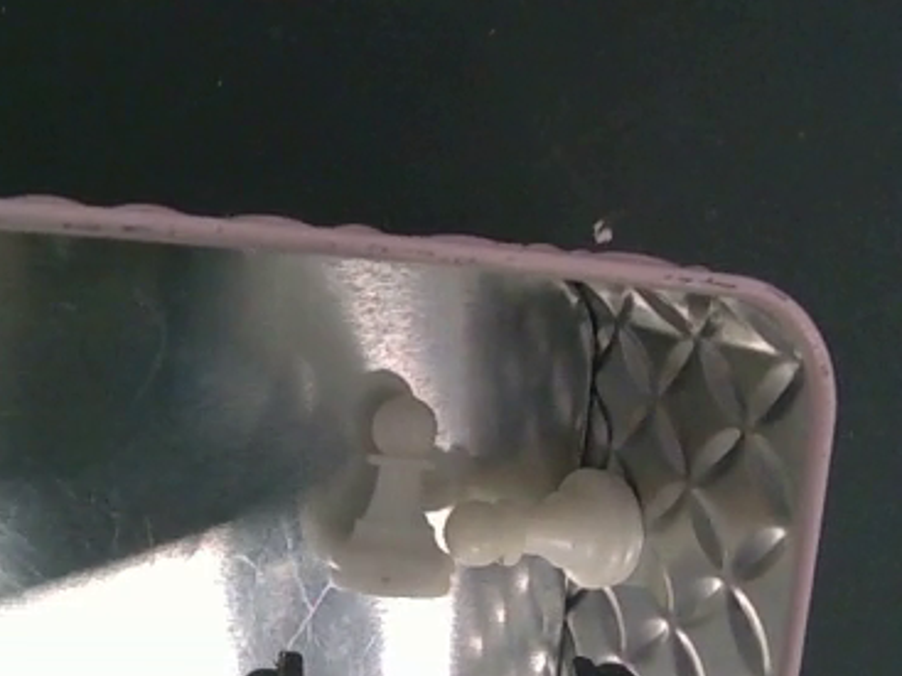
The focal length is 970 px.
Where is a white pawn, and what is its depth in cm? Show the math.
Position in the image: (586, 527)
Endpoints: (446, 528), (642, 528)
Apparent size = 642 - 446 = 196 px
Actual size ~ 2.5 cm
Distance = focal length * actual size / apparent size = 970 * 2.5 / 196 = 12.4 cm
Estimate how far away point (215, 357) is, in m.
0.119
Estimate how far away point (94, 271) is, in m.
0.114
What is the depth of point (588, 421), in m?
0.136
